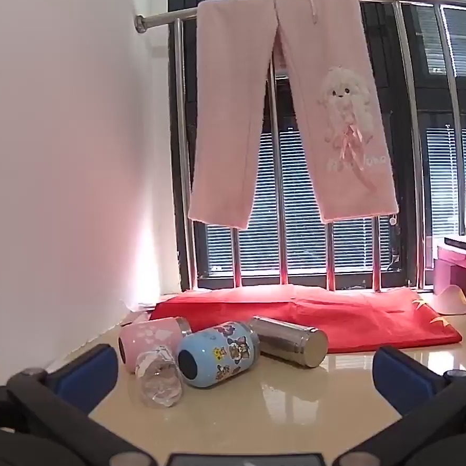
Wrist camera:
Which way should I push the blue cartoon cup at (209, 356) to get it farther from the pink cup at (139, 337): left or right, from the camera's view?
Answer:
right
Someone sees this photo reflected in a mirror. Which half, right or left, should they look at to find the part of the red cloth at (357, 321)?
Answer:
left
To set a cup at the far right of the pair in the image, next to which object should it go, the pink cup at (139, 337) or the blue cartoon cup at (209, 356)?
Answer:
the blue cartoon cup
